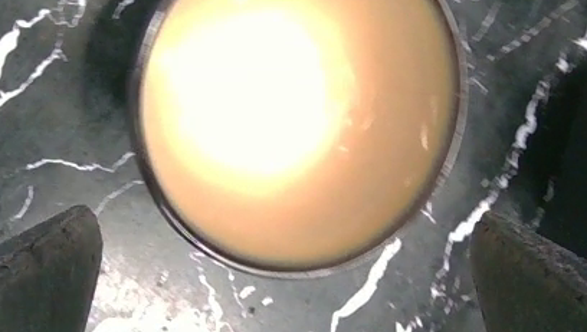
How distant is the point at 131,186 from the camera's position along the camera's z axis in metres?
0.261

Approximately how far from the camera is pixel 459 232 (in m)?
0.331

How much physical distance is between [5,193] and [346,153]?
13.4 cm

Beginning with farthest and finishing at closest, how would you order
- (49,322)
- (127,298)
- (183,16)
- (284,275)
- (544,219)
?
(544,219), (127,298), (284,275), (183,16), (49,322)

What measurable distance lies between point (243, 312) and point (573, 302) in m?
0.214

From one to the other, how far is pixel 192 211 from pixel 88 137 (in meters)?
0.072

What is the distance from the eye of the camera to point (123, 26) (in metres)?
0.245

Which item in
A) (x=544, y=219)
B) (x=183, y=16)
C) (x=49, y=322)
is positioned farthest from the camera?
(x=544, y=219)

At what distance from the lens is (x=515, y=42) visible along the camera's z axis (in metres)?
0.319

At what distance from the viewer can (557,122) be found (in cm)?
34.1

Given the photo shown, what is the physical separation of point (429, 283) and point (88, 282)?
226 mm

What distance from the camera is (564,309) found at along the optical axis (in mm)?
99

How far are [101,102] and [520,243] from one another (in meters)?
0.182

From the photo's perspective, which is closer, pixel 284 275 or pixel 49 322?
pixel 49 322

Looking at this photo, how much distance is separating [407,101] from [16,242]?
0.506ft

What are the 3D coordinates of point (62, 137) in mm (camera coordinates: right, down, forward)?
(-92, -12, 246)

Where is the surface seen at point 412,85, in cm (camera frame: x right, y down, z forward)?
(4.4, -3.0, 23.1)

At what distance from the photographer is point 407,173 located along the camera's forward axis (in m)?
0.237

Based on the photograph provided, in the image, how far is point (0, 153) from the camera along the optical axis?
0.784ft

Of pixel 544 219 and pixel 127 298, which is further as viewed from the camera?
pixel 544 219

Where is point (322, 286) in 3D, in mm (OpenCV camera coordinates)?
(14, 59, 307)

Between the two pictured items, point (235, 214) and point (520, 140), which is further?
point (520, 140)

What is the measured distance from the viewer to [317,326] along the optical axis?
0.310m
